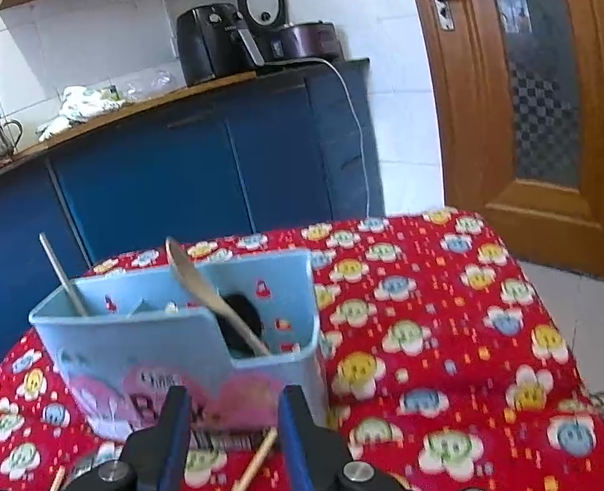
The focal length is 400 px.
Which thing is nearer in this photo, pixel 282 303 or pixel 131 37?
pixel 282 303

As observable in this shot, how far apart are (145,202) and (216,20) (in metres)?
0.718

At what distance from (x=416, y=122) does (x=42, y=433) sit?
5.064ft

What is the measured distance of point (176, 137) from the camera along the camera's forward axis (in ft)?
2.898

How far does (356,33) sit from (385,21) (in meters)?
0.139

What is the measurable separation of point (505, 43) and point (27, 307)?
1569 millimetres

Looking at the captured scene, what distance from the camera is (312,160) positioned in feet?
4.270

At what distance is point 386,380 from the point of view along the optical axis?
0.894 feet

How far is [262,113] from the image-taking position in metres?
1.094

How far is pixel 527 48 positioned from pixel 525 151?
1.207 feet

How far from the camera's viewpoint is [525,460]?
0.183 meters

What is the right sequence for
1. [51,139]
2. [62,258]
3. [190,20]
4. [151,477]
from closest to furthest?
[151,477]
[51,139]
[62,258]
[190,20]

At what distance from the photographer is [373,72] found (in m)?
1.478

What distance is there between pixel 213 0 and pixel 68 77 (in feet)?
2.427

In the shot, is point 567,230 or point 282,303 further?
point 567,230

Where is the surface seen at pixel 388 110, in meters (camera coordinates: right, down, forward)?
(0.363, -0.548, 1.524)

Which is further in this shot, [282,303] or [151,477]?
[282,303]

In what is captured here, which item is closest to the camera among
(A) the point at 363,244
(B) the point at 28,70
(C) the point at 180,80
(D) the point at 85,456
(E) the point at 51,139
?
(D) the point at 85,456

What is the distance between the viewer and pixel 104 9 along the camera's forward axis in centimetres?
111.0

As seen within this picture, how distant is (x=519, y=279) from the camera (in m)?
0.352

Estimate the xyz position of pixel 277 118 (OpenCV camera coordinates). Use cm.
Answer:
(-6.3, -38.2, 114.6)

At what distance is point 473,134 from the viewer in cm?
132.5

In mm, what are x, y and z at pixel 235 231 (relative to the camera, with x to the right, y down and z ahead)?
(-181, -38, 1080)
